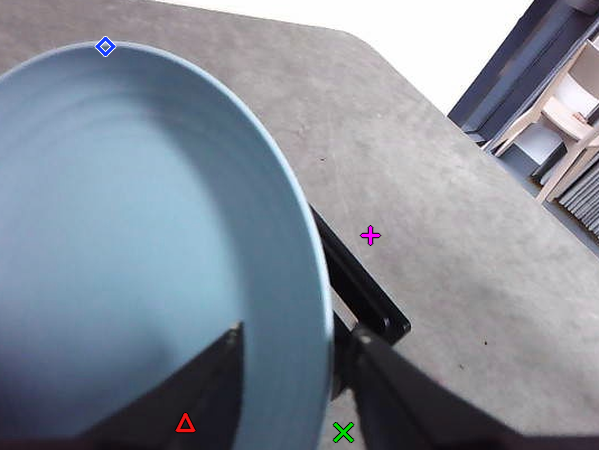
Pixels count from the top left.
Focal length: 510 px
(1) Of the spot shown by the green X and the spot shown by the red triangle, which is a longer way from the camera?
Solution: spot shown by the green X
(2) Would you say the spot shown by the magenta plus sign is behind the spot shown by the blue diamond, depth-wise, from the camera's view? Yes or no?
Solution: yes
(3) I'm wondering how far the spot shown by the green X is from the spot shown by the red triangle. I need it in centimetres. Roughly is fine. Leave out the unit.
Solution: 26
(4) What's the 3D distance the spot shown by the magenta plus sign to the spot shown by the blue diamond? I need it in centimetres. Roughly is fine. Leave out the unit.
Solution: 35
